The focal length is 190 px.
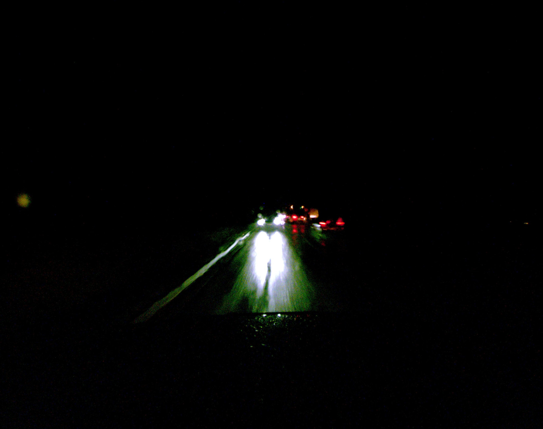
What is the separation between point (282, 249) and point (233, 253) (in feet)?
7.31

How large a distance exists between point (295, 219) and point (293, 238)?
49.6ft

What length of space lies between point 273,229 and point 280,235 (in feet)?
16.8

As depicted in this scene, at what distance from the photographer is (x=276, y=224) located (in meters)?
19.5

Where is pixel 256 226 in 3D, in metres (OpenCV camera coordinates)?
(-1.89, 1.20, 22.35)

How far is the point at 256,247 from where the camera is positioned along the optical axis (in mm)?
9652

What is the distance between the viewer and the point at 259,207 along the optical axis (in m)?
64.6

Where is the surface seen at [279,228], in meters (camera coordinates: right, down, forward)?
(0.81, 1.32, 22.03)

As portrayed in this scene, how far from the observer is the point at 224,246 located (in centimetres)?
895

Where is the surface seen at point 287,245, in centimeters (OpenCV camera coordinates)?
(78, 151, 991)

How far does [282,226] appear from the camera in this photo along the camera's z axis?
79.4ft

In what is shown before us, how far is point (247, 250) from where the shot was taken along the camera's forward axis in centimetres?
880

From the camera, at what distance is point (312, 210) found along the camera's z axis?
35.9m

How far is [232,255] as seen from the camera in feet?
25.7

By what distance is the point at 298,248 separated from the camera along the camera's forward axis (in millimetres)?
8893
